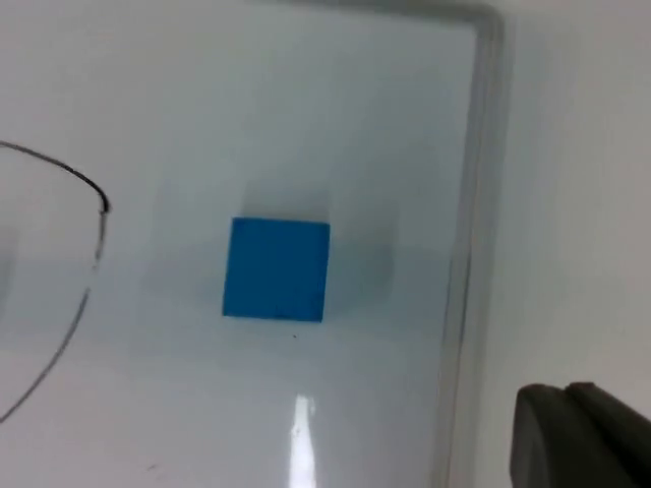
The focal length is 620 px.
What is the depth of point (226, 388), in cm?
34.2
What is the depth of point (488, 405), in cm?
34.3
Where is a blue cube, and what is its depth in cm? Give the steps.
Position in the image: (277, 269)
Endpoints: (272, 318), (280, 220)
Size in the image = √((280 − 272)² + (318 − 220)²) = 98 px
Actual size ≈ 4.8 cm
Distance from the camera = focal length × actual size ÷ size in the image = 620 × 4.8 ÷ 98 = 30.4 cm
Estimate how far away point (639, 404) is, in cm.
34.4
